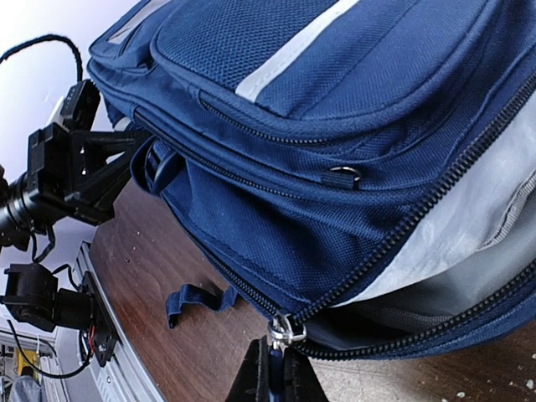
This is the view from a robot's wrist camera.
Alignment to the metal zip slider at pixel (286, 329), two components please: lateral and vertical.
0.3 centimetres to the right, then 1.9 centimetres up
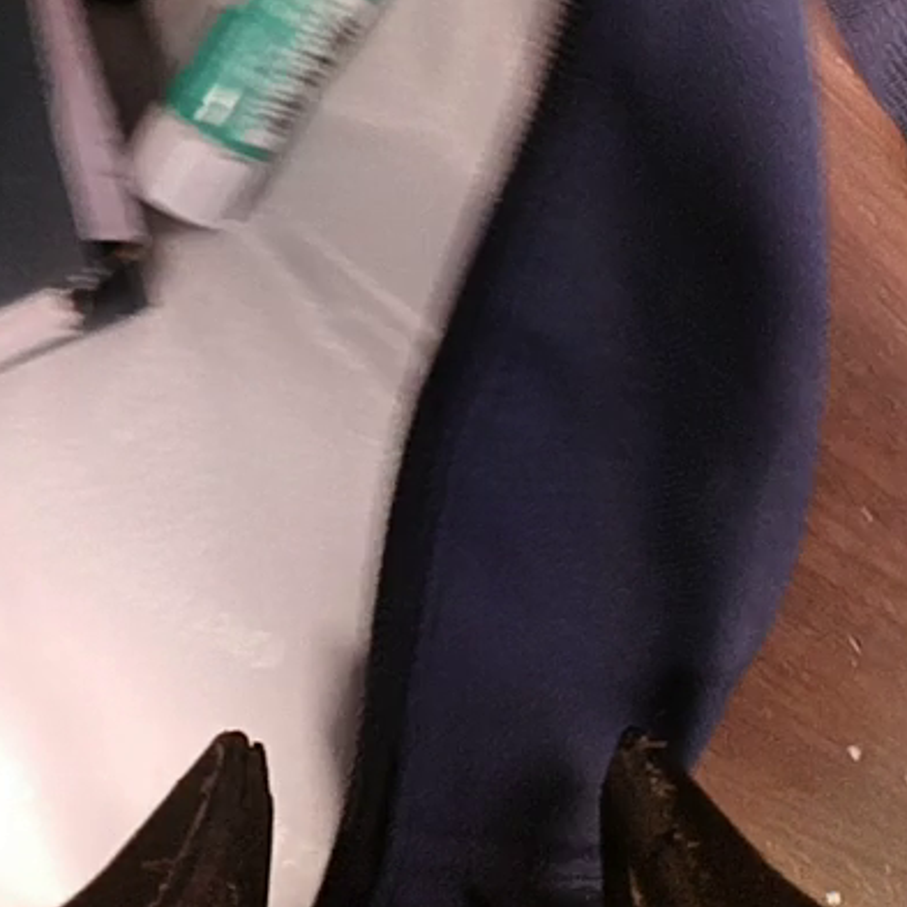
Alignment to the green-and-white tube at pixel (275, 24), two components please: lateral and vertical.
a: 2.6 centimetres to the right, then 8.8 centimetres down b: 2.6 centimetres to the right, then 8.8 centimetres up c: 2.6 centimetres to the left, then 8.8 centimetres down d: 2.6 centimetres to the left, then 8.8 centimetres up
d
